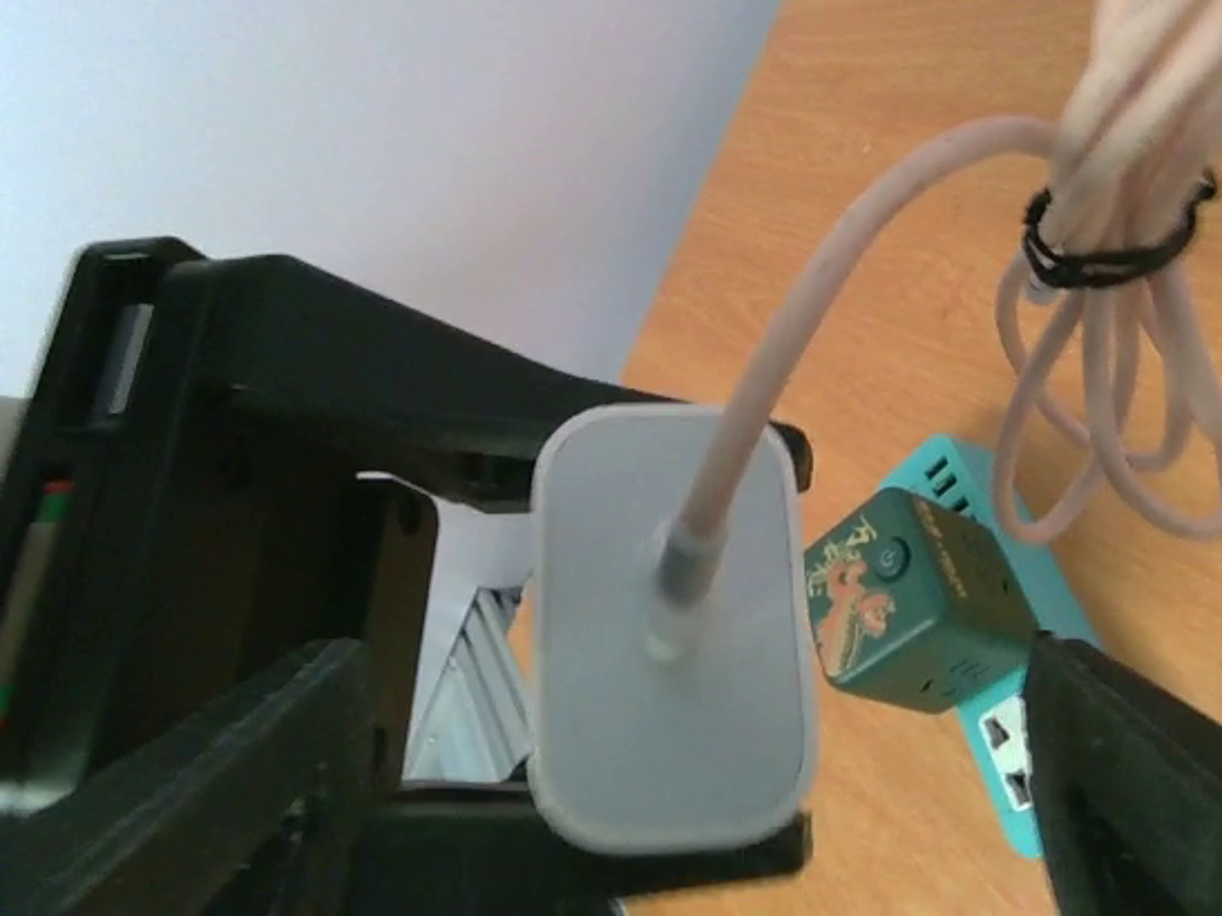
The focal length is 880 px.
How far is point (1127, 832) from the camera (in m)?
0.074
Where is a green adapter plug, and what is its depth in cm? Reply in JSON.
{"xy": [923, 619], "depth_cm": 27.6}
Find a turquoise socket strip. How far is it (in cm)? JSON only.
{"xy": [1046, 590], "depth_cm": 32.2}
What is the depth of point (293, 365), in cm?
11.2
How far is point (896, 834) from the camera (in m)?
0.364
